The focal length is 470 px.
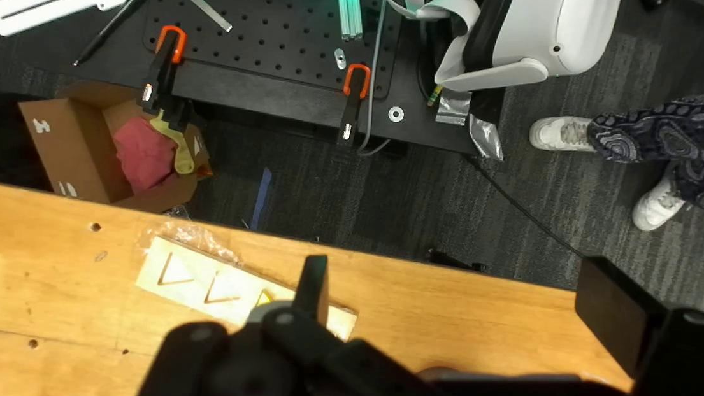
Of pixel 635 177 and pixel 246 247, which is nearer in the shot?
pixel 246 247

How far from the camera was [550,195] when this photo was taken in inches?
54.92

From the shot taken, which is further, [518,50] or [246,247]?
[246,247]

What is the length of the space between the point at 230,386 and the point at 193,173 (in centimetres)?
125.0

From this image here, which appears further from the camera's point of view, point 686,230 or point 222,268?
point 686,230

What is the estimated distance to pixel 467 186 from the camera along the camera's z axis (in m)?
1.387

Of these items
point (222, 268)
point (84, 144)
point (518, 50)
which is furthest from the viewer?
point (84, 144)

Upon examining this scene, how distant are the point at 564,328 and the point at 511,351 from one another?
6.1 centimetres

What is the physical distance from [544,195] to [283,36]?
1.064 metres

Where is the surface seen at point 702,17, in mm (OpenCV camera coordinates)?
(1058, -546, 1392)

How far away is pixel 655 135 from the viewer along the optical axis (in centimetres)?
96.4

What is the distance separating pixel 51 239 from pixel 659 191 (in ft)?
4.826

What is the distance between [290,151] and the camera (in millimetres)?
1361

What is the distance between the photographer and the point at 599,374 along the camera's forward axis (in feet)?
1.617

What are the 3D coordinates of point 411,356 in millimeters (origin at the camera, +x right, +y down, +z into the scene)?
(62, 167, 486)

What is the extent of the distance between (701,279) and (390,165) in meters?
1.032

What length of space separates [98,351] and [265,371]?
44.6 centimetres

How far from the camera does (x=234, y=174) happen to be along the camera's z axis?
135.7 centimetres

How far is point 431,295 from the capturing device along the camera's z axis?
48.6 centimetres

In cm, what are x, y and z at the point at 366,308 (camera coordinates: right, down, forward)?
(1.5, 11.5, 48.4)

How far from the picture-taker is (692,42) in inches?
54.77

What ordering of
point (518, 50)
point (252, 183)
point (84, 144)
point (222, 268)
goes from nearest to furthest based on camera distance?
1. point (518, 50)
2. point (222, 268)
3. point (84, 144)
4. point (252, 183)

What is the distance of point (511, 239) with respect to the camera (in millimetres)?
1394
